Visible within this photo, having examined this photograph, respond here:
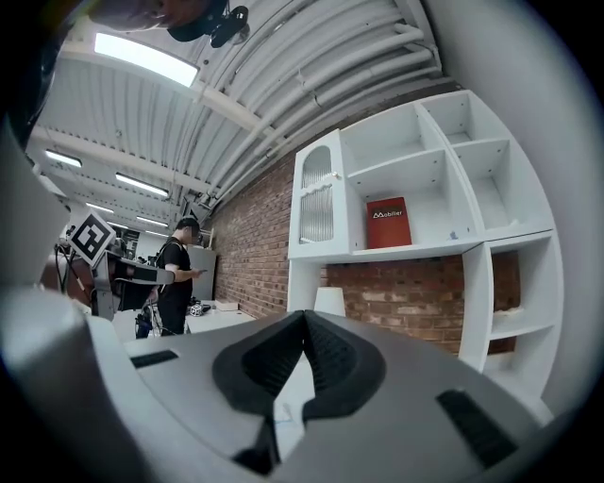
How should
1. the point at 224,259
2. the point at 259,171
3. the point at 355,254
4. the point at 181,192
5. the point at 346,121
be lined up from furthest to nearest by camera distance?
the point at 181,192 → the point at 224,259 → the point at 259,171 → the point at 346,121 → the point at 355,254

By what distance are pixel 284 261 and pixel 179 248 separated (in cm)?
96.8

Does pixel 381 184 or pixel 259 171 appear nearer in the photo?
pixel 381 184

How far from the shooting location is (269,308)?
1.179 m

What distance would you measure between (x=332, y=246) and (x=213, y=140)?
7.876 ft

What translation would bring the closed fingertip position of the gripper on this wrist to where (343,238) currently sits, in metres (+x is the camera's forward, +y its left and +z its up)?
(0.382, -0.148, 0.065)

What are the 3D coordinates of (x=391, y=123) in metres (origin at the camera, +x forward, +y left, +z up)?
(0.518, -0.439, 0.592)

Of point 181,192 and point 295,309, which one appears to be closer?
point 295,309

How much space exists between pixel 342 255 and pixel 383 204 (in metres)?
0.329

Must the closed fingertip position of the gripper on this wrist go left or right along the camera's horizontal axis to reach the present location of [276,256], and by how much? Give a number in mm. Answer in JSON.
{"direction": "left", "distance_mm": 236}

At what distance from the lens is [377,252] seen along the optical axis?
41.9 centimetres

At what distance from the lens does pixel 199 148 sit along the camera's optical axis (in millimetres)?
1765

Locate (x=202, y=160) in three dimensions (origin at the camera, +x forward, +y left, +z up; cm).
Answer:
(204.4, 181.4, 145.9)

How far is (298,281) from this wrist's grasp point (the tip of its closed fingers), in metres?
0.585

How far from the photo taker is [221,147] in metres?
1.808

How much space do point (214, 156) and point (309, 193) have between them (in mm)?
2345

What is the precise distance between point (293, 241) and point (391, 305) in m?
0.572

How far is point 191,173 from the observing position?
7.669 feet

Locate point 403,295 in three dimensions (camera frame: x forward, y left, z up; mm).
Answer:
(570, -477, -258)

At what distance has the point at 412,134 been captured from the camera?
0.537m

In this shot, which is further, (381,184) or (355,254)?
(381,184)

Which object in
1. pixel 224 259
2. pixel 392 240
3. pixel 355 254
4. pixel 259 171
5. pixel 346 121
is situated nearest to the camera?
pixel 355 254

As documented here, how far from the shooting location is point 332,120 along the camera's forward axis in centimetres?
112.3

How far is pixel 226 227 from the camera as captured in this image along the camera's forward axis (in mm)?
2361

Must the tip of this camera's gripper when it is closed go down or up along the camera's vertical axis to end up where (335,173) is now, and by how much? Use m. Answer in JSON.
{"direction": "up", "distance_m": 0.338}

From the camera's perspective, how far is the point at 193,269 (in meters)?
1.194

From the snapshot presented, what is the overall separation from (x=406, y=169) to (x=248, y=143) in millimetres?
1589
